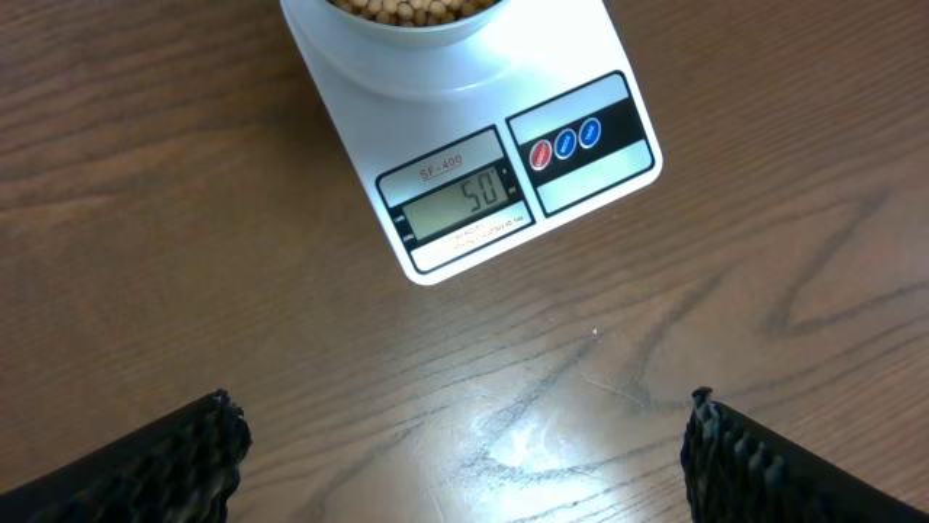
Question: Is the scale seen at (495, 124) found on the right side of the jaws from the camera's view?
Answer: Yes

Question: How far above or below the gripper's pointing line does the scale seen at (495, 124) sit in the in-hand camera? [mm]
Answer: up 30

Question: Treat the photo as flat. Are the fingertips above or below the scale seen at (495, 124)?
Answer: Below

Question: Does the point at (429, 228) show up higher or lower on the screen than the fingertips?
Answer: Higher

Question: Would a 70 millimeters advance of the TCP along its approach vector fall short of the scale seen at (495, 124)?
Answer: Yes

